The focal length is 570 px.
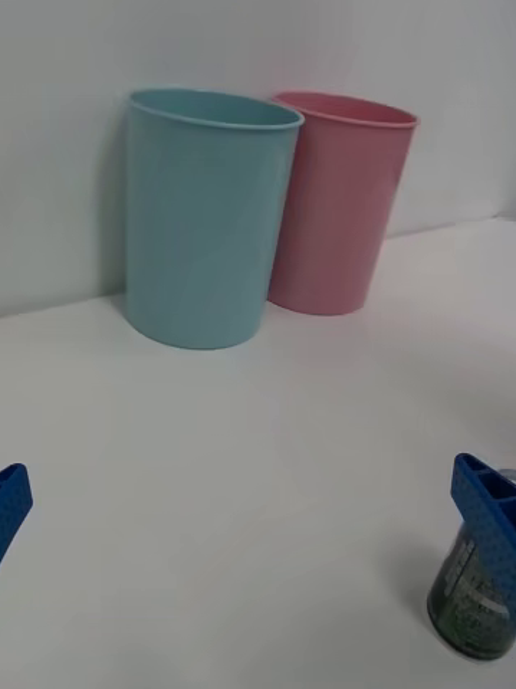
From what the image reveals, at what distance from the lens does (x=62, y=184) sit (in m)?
0.544

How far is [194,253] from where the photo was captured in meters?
0.514

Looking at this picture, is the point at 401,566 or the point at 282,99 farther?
the point at 282,99

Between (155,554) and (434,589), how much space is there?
0.573 ft

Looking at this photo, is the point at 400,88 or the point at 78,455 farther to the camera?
the point at 400,88

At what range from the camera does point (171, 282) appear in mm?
533

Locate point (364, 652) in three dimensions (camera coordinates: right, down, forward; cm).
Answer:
(6.1, 17.7, 33.4)

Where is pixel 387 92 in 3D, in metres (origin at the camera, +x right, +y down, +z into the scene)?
(0.174, -0.339, 0.746)

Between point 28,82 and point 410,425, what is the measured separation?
1.496ft

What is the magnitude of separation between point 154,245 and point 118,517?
24.8 centimetres

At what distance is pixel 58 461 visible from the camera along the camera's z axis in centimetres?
42.4

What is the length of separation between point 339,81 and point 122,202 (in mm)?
317

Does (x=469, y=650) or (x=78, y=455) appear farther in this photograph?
(x=78, y=455)

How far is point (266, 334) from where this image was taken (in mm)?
615

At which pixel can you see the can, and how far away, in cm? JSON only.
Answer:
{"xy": [480, 587], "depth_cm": 31.2}

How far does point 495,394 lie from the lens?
22.70 inches

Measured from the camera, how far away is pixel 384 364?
59.8 cm

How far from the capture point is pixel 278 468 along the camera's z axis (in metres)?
0.449
